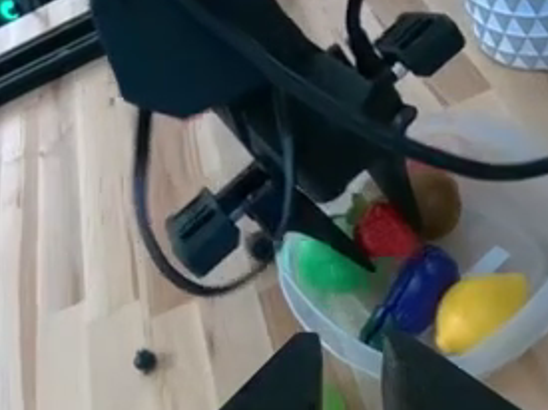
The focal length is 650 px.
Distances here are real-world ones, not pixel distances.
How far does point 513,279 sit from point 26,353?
0.358 metres

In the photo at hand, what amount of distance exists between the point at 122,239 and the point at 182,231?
0.220 metres

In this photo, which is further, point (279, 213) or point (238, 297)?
point (238, 297)

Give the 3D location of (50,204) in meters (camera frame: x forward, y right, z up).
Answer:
(0.598, -0.202, 0.000)

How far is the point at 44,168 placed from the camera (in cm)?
63.7

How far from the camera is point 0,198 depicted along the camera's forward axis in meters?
0.631

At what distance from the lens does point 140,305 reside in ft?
1.574

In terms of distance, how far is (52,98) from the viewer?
0.714m

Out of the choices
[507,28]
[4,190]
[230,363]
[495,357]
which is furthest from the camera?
[4,190]

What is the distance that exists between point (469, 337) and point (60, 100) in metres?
0.536

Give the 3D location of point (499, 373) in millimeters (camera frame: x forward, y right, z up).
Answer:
(348, 126, -94)

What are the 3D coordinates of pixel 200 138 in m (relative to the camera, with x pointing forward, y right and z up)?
(0.579, -0.064, 0.058)

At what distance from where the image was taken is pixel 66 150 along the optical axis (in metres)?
0.642

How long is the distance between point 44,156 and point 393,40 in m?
0.453

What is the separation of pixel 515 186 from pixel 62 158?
428mm

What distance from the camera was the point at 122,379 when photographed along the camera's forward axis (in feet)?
1.451

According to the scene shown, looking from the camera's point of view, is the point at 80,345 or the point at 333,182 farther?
the point at 80,345

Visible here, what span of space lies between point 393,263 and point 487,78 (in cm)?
20.0

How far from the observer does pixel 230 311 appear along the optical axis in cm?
44.5

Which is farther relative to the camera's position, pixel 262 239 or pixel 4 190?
pixel 4 190

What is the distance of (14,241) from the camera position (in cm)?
58.1

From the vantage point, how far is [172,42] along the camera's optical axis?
0.259 metres

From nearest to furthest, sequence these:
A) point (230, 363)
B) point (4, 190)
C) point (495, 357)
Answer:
1. point (495, 357)
2. point (230, 363)
3. point (4, 190)
